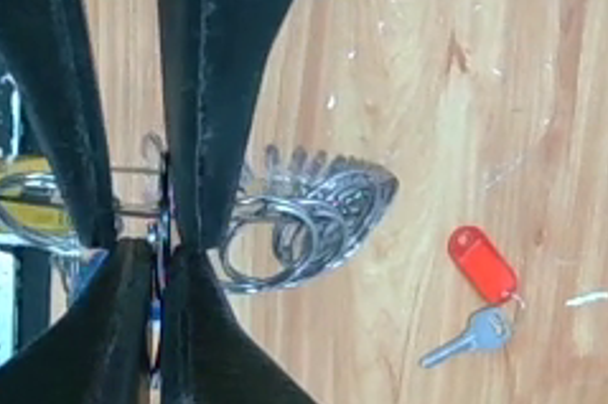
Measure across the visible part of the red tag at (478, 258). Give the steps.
True span ≈ 4.8 cm
Endpoints: (456, 230), (509, 298)
Span in pixels = √((509 - 456)² + (298 - 230)²) = 86 px
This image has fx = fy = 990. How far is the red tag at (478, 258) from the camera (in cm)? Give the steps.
Distance from the camera = focal length · true span / span in pixels = 990 · 4.8 / 86 = 55.3 cm
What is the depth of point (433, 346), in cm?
53.6
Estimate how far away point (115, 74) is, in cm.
48.7
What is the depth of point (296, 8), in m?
0.497
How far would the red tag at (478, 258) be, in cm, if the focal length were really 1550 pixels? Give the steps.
Distance from the camera = focal length · true span / span in pixels = 1550 · 4.8 / 86 = 86.5 cm
